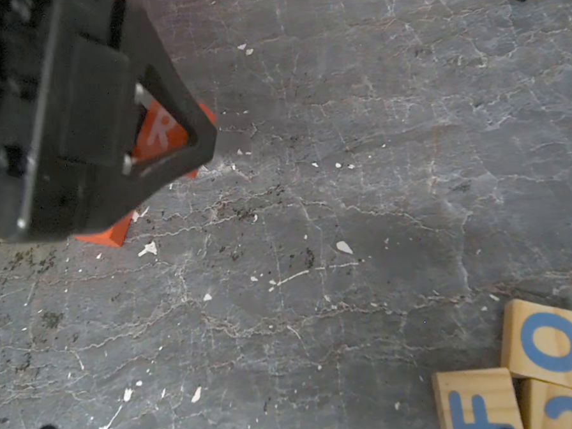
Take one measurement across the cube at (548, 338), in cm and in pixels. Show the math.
Physical size ~ 2.9 cm
Edge pixels: (540, 379), (555, 308)
Size in the image = sqrt((555 - 540)**2 + (379 - 308)**2) = 73 px
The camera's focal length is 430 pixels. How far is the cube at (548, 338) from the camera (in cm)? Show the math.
Depth = focal length * physical size / size in the image = 430 * 2.9 / 73 = 17.1 cm
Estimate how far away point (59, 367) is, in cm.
23.0
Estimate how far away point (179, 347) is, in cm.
22.3
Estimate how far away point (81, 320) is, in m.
0.24
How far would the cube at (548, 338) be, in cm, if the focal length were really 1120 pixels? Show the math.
Depth = focal length * physical size / size in the image = 1120 * 2.9 / 73 = 44.5 cm
